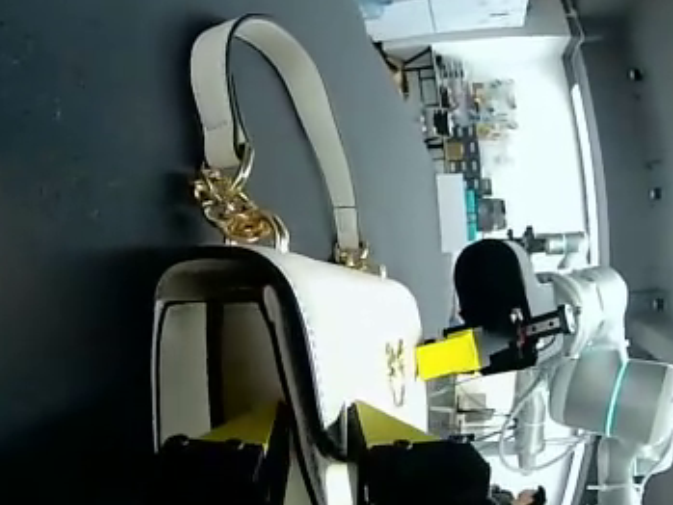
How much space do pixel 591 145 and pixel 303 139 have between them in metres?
6.080

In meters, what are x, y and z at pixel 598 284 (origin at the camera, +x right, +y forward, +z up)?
(0.301, 0.398, -0.034)

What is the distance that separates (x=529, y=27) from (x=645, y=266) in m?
3.617

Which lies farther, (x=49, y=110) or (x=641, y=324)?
(x=641, y=324)

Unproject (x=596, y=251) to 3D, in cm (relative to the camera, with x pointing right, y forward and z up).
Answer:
(371.1, 496.8, 3.5)

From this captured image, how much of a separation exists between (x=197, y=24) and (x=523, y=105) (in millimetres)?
6236

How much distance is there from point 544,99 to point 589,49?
1116mm

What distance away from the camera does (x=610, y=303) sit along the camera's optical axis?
1.314ft

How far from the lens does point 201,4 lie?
0.460 feet

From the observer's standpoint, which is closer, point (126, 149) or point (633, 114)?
point (126, 149)

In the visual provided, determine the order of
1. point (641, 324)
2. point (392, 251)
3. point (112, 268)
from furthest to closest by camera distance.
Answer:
point (641, 324), point (392, 251), point (112, 268)

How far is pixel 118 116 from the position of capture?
103mm

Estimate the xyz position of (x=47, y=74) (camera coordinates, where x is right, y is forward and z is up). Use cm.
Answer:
(-7.2, 7.6, 4.6)

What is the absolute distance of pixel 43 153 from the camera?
7.8 cm

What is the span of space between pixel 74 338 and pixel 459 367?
0.226m

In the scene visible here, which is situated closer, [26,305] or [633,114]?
[26,305]

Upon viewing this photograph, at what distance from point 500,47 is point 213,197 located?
237.50 inches

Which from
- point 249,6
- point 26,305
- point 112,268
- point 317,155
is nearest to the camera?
point 26,305

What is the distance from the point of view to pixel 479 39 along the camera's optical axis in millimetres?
4695

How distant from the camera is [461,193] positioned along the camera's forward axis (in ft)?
5.252

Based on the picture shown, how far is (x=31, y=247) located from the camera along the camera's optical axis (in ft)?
0.246

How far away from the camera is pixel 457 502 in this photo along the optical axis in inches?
2.63

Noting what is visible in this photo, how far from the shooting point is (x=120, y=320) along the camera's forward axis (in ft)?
0.333
